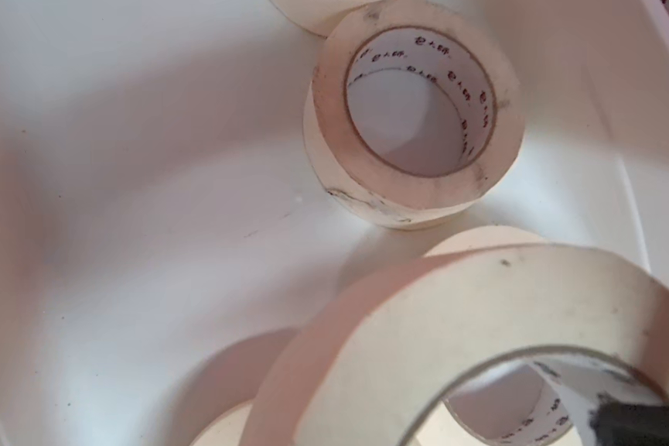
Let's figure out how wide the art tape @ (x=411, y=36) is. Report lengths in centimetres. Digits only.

11.0

